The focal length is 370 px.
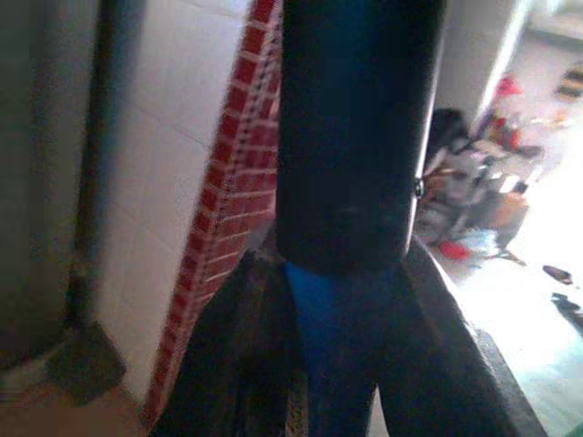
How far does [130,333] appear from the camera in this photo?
94.8 centimetres

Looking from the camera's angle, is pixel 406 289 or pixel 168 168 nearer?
pixel 406 289

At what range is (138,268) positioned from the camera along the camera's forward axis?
2.948 ft

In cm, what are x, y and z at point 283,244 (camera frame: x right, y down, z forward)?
(-0.1, 0.6, 6.7)

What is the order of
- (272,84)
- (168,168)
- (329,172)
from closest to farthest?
(329,172), (272,84), (168,168)

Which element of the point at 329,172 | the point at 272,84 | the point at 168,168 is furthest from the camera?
the point at 168,168

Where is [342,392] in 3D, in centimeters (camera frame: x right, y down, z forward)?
(1.1, 3.6, 7.3)

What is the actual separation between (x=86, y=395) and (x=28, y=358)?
6.53 inches

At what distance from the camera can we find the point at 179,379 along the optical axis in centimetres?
5.8

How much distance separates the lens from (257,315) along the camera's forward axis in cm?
6.0

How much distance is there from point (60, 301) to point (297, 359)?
40.27 inches

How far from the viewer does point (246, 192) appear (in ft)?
2.442

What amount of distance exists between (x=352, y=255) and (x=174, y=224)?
2.569ft

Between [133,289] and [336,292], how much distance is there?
0.961m

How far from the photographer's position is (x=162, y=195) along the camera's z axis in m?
0.815

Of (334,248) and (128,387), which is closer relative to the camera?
(334,248)

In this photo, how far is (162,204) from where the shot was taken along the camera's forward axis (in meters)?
0.818

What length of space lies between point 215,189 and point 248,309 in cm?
66.1

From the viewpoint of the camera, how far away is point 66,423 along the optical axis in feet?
2.867

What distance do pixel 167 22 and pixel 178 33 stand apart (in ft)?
0.134

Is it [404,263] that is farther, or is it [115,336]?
[115,336]

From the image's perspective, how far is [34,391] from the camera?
3.007ft

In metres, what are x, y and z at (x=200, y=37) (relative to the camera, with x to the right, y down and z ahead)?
(-0.166, -0.325, 0.692)
